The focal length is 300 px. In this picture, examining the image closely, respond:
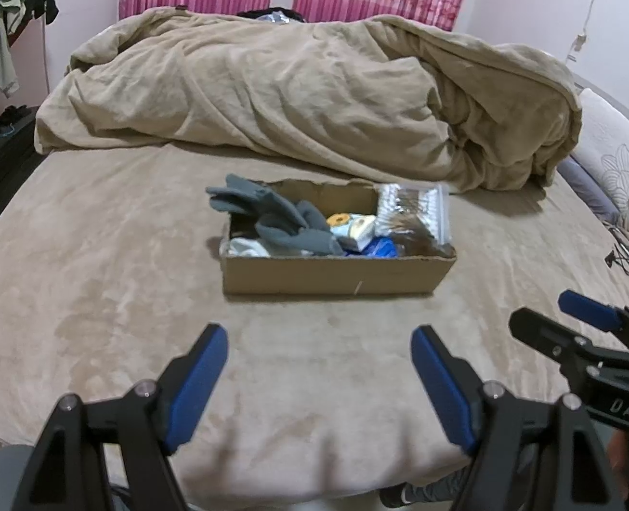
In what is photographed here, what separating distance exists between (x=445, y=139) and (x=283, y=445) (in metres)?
0.523

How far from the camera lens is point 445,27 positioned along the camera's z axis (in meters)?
2.002

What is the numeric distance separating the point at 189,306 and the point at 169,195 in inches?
7.57

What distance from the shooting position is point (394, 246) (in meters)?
0.330

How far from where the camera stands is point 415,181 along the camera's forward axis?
518mm

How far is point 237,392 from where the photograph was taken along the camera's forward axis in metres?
0.242

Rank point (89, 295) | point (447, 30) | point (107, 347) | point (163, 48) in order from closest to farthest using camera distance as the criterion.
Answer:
point (107, 347), point (89, 295), point (163, 48), point (447, 30)

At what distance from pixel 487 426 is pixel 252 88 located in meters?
0.507

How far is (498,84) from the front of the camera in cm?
37.1

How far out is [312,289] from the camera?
310mm

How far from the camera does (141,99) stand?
15.75 inches

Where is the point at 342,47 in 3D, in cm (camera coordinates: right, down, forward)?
(6.0, -46.0, 53.6)

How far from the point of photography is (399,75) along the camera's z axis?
1.414ft

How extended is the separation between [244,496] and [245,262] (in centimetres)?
21.5

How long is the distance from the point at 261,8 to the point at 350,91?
2.330 metres

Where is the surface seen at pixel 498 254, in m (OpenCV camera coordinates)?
(0.322, -0.002, 0.448)

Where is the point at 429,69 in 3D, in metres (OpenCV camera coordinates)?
(0.224, -0.362, 0.461)

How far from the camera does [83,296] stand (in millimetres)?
254

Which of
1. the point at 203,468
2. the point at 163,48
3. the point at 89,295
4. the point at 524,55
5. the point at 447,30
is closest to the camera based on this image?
the point at 203,468

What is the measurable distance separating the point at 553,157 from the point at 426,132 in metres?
0.441

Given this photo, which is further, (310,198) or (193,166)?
(193,166)

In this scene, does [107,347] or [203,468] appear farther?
[107,347]

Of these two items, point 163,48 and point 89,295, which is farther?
point 163,48
